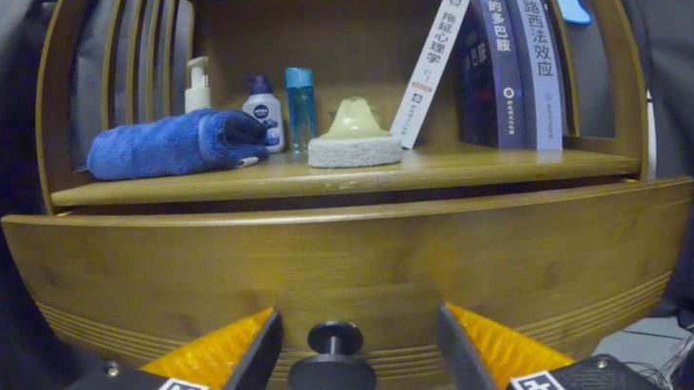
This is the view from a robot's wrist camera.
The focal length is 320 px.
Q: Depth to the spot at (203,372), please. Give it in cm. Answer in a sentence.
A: It's roughly 8.4 cm from the lens.
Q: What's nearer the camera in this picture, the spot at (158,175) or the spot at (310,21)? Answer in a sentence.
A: The spot at (158,175) is closest.
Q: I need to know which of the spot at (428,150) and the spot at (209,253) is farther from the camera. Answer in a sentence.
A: The spot at (428,150), it's more distant.
